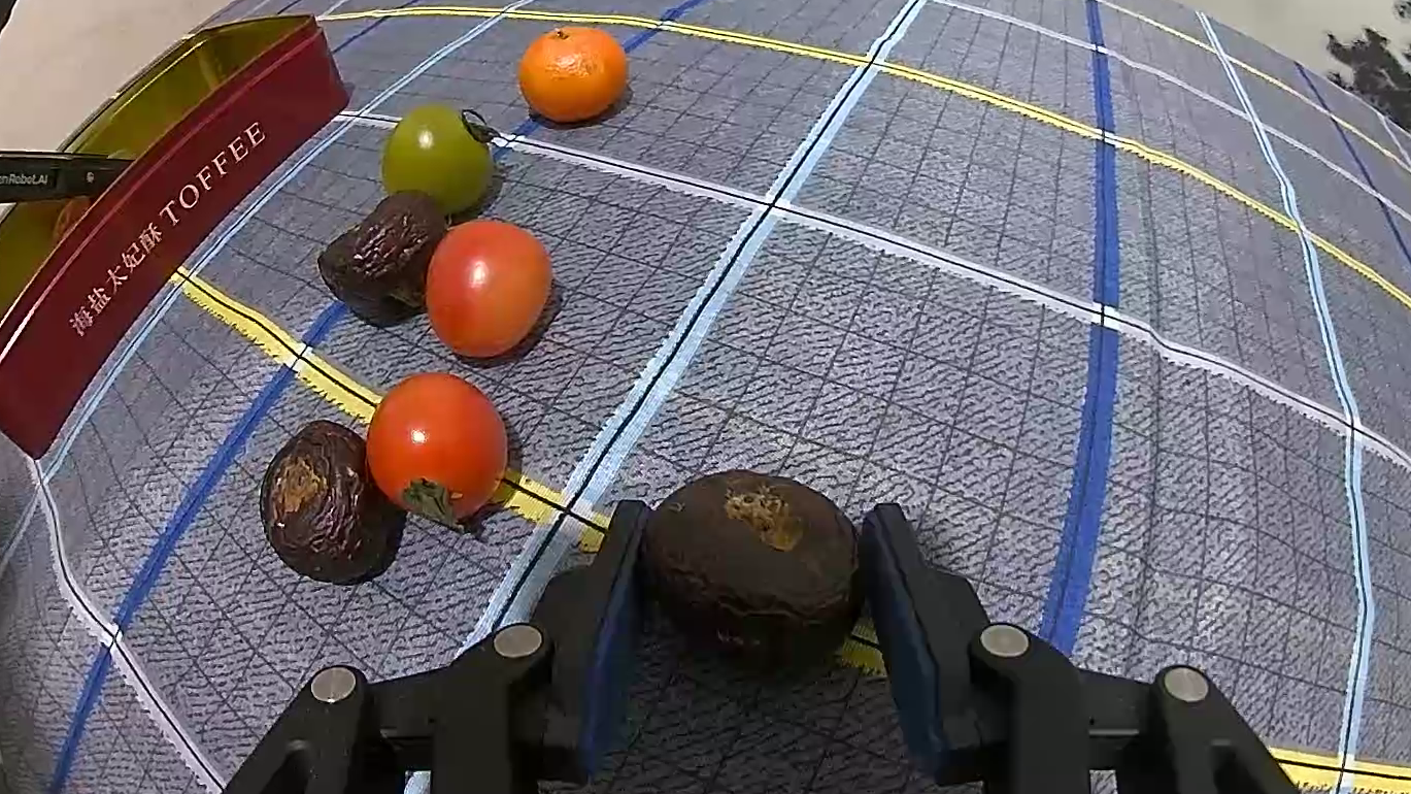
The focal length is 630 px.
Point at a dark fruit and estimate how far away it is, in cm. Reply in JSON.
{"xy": [750, 569], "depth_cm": 9.6}
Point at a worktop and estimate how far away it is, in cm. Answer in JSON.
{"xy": [966, 278], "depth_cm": 16.9}
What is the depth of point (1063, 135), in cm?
22.0
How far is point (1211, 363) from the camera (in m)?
0.15
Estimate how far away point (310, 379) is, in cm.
14.8
